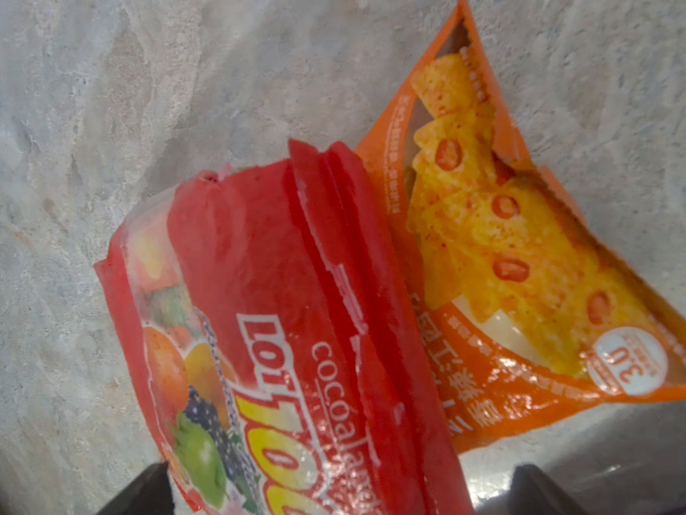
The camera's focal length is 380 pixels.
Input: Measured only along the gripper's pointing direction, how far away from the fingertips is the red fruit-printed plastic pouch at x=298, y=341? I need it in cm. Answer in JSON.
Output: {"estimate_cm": 1.5}
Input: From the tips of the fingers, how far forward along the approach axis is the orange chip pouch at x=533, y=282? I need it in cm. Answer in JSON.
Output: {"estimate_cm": 3.3}
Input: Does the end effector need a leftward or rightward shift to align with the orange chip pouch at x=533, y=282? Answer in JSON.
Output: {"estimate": "right"}
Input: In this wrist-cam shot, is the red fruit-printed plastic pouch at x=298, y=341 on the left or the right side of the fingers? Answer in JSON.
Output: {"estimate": "left"}
